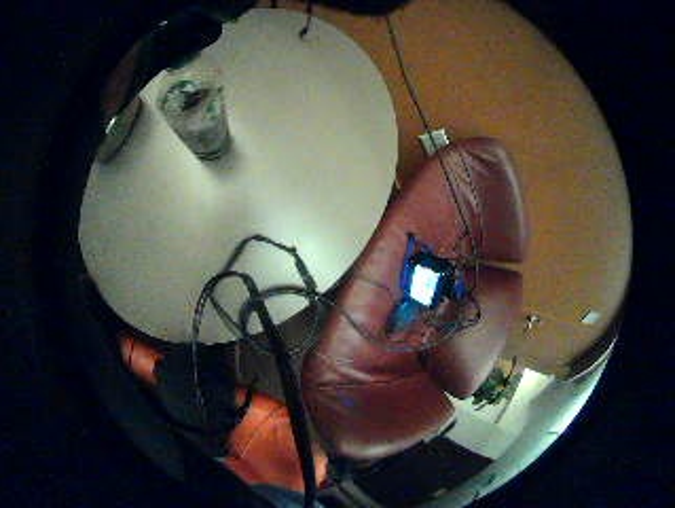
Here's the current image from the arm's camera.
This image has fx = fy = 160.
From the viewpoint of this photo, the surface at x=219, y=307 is 23.6 centimetres away.
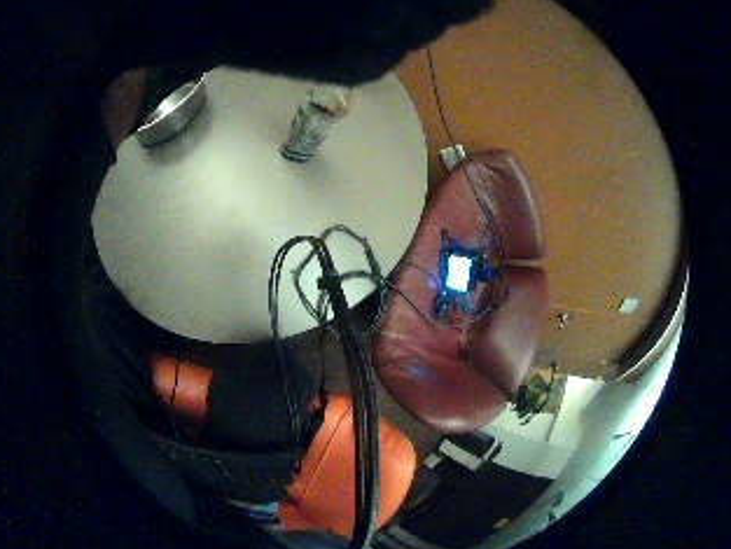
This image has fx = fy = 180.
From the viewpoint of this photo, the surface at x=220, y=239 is 22.9 centimetres away.
